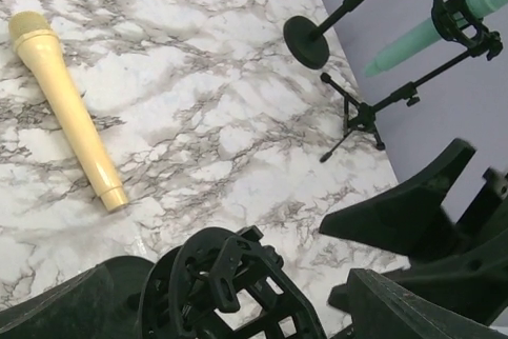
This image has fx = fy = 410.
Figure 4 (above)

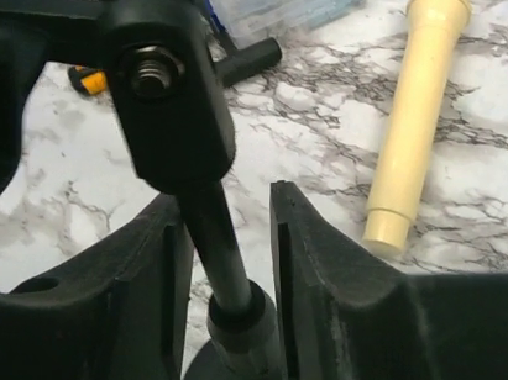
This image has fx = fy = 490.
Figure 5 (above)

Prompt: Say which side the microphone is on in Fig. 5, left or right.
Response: right

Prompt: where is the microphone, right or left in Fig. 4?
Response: left

